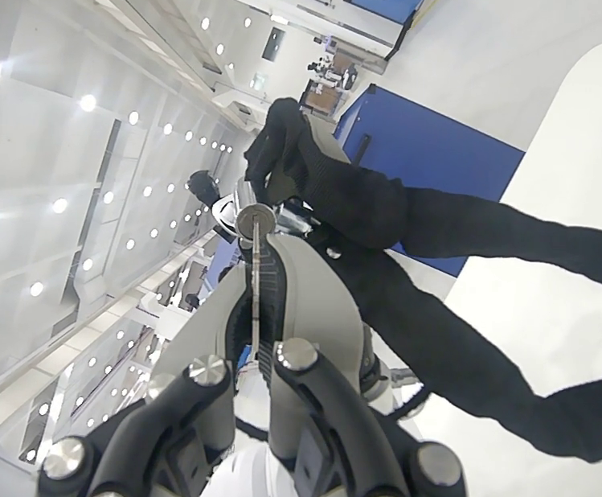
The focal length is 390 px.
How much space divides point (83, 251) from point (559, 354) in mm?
5657

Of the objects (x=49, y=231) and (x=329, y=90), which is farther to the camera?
(x=329, y=90)

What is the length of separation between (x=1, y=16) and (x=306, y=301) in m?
4.144

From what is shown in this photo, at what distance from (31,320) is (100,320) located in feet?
3.642

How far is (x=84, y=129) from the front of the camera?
426.4cm

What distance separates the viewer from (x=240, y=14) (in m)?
5.885

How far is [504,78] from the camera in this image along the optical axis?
2.385 meters

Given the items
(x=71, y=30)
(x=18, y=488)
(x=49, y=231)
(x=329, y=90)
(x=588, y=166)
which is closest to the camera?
(x=18, y=488)

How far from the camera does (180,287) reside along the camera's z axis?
5.913m

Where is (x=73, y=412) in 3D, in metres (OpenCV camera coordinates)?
(-3.278, 2.444, 5.120)

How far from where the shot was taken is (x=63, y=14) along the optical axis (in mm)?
3435

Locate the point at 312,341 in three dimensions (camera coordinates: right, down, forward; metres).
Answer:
(0.004, 0.025, 0.102)

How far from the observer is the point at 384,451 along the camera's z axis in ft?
0.229

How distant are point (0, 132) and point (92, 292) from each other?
2.892 meters

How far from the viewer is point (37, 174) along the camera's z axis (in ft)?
12.399

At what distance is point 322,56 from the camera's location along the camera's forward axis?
5.899m

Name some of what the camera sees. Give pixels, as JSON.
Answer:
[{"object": "black-sleeved lock", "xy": [375, 209]}, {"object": "thin silver key", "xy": [255, 242]}]

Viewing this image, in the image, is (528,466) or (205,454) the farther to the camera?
(528,466)
